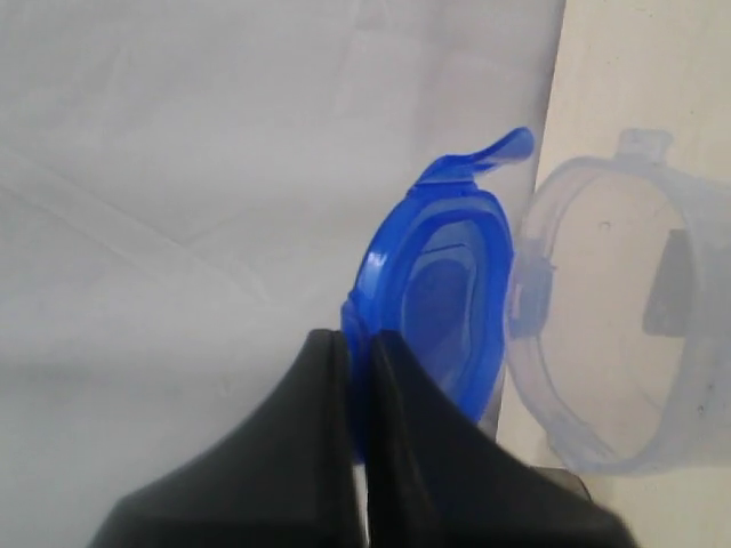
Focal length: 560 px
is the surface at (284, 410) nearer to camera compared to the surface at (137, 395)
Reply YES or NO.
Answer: YES
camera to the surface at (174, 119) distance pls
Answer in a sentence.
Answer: The surface at (174, 119) is at a depth of 464 mm.
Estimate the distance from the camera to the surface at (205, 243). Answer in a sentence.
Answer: Seen from the camera, the surface at (205, 243) lies at a depth of 481 mm.
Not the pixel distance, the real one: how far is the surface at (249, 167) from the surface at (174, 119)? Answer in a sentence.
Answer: The segment joining the surface at (249, 167) and the surface at (174, 119) has a length of 71 mm.
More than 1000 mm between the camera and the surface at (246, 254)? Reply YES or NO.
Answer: NO
